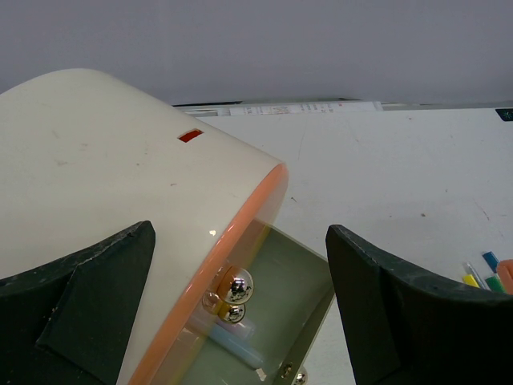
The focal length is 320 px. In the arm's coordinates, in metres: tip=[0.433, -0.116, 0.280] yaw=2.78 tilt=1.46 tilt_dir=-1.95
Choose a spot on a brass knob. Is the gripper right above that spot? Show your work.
Brass knob: pixel (230, 313)
Spot straight below the gripper: (236, 239)
Offset right in the image ≈ 0.008 m
Offset up in the image ≈ -0.012 m
Image right, in the arm's axes = (cos(yaw), sin(yaw)) = (cos(2.78), sin(2.78)) = (-0.935, 0.354)
Image up, in the arm's axes = (-sin(yaw), cos(yaw)) = (-0.354, -0.935)
Move = offset right · image right + offset up · image up = 0.008 · (-0.935, 0.354) + (-0.012) · (-0.354, -0.935) = (-0.003, 0.014) m
New position = tip + move = (0.433, -0.116) + (-0.003, 0.014) = (0.430, -0.102) m
Length of the move = √((-0.003)² + 0.014²) = 0.014 m
Lined up (within 0.02 m)? 0.014 < 0.02, so yes
